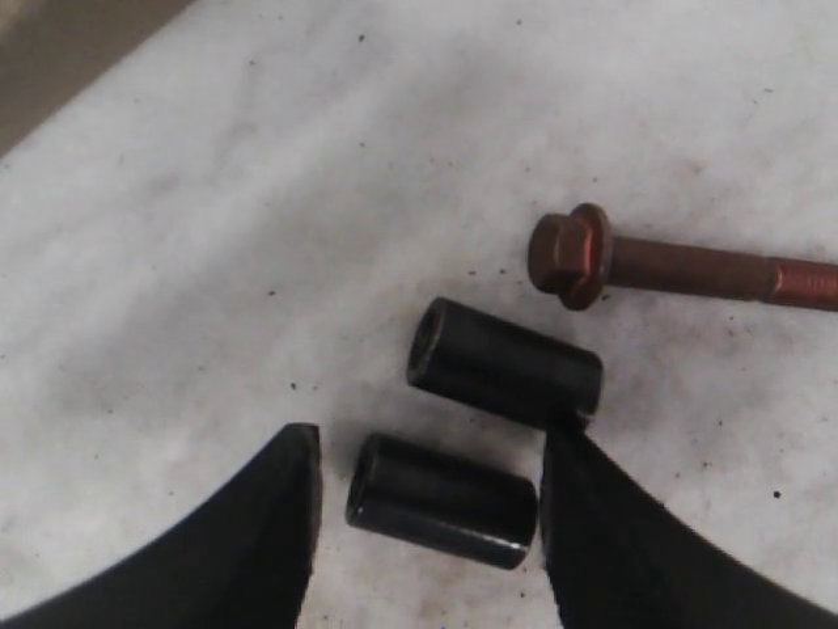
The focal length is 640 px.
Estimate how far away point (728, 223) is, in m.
0.132
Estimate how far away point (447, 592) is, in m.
0.138
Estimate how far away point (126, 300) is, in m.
0.122
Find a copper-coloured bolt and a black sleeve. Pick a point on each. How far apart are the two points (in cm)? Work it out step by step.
Copper-coloured bolt: pixel (682, 265), depth ≈ 12.2 cm
Black sleeve: pixel (444, 501), depth ≈ 11.8 cm
Offset across the image ≈ 6.2 cm
Depth offset = 12.2 − 11.8 = 0.4 cm
Straight-line distance = √(offset across the image² + depth offset²) = √(6.2² + 0.4²) = 6.2 cm
